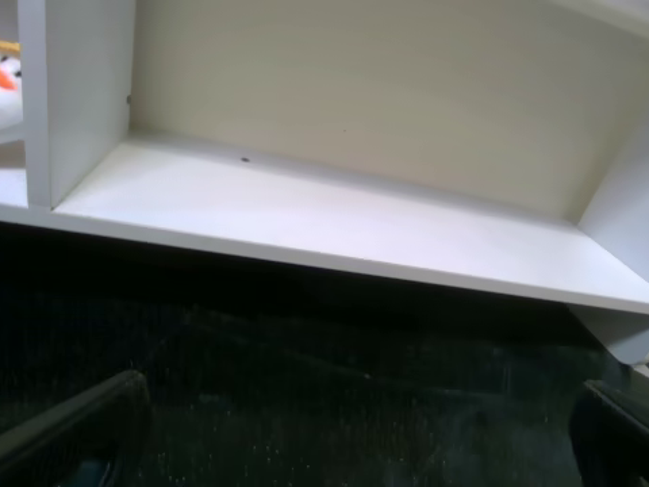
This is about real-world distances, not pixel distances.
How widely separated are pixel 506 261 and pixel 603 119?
10.87 inches

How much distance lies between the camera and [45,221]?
0.917ft

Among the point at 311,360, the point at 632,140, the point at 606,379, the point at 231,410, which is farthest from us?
the point at 632,140

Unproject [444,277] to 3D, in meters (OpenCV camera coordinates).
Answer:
(0.091, 0.026, 0.329)

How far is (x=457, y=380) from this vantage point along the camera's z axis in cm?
34.9

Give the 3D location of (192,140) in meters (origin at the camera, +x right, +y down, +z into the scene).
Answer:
(-0.134, -0.106, 0.468)

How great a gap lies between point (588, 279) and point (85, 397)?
1.393 feet

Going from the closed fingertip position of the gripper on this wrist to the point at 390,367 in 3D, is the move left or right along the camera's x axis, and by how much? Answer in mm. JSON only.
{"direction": "right", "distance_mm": 43}

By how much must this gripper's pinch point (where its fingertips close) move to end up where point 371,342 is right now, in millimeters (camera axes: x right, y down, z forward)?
(30, 53, 269)

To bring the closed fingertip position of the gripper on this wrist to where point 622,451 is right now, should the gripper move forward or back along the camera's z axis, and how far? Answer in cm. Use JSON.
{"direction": "back", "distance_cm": 2.3}

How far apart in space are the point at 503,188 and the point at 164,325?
0.426 meters

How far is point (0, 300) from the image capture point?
0.320 meters

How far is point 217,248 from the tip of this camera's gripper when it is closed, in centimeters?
21.7

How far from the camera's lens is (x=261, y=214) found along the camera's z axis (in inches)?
13.38

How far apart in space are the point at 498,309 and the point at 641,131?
27.2cm

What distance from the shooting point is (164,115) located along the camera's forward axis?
0.472 metres

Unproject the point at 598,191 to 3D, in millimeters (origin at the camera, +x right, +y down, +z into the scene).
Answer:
(348, -67, 531)

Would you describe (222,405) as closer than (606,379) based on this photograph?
Yes

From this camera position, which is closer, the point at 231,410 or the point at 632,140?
the point at 231,410

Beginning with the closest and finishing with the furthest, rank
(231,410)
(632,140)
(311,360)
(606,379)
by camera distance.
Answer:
(231,410) → (311,360) → (606,379) → (632,140)

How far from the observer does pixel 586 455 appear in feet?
0.283

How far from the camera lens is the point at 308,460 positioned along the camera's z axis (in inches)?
10.41

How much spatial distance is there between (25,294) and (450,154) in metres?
0.434

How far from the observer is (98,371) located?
0.288m

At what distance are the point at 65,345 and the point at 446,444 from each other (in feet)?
0.855

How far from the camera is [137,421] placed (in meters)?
0.095

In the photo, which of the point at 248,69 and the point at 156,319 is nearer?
the point at 156,319
